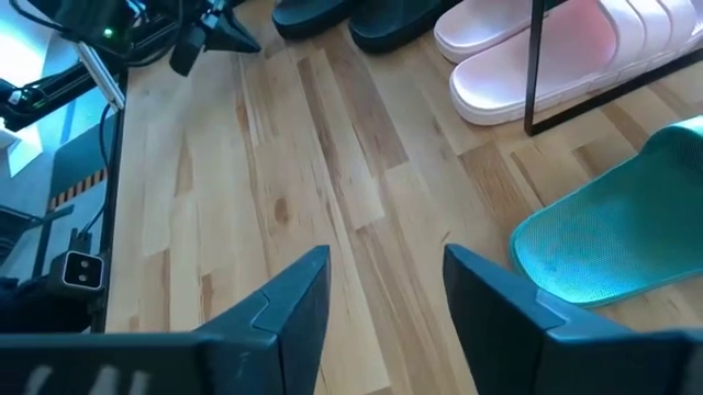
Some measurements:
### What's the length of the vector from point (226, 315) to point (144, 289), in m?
0.431 m.

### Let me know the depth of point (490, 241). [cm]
31.1 cm.

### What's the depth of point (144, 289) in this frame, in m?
0.418 m.

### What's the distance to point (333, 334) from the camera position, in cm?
32.2 cm.

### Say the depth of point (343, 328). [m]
0.321 m.

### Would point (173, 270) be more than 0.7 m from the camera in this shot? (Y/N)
N.

